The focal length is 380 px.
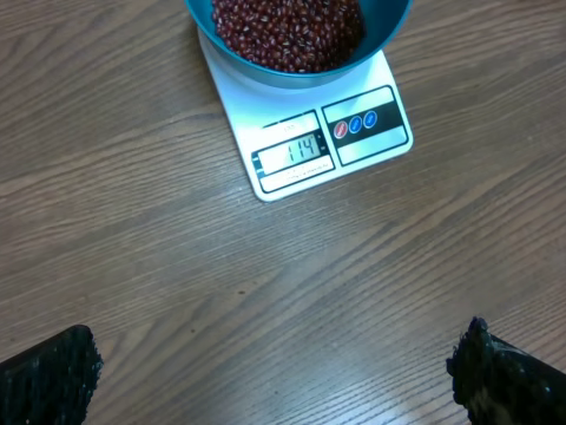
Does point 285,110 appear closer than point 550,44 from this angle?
Yes

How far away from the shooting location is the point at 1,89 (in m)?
0.34

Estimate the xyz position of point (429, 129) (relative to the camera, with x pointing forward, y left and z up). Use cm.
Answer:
(36.5, -14.1, 8.0)

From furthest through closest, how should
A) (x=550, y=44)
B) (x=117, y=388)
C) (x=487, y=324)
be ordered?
(x=550, y=44) > (x=487, y=324) > (x=117, y=388)

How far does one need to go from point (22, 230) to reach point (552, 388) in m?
0.38

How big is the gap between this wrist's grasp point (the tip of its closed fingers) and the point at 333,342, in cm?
26.2

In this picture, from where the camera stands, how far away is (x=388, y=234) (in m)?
0.35

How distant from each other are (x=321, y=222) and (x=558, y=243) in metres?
0.23

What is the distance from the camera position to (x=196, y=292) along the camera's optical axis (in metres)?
0.34

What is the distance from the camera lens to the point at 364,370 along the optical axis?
34.0 centimetres

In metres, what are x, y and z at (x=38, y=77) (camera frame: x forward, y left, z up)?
(0.343, 0.221, 0.122)

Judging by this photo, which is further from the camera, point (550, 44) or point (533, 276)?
point (550, 44)

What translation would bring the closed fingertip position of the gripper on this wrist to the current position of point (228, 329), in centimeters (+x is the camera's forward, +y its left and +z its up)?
(23.9, 4.7, -6.9)

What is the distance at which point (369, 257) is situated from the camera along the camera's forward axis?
0.35m

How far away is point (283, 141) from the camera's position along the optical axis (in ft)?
1.10

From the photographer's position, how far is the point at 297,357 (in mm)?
336

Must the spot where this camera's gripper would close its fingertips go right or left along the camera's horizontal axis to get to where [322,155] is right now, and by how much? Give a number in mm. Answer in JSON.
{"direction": "right", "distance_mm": 35}

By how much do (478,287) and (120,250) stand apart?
0.33 m

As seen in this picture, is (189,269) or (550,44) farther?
(550,44)

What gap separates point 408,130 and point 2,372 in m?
0.34

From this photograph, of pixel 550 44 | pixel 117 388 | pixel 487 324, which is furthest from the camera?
pixel 550 44

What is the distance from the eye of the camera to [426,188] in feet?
1.18

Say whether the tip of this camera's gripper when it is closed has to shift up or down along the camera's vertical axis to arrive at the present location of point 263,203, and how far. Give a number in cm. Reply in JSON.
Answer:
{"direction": "up", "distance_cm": 4.2}

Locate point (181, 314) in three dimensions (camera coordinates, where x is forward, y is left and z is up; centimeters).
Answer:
(33.3, 8.9, -8.9)

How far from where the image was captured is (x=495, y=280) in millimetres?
356

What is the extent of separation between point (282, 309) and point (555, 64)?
1.199 ft

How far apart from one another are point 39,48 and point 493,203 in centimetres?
44.5
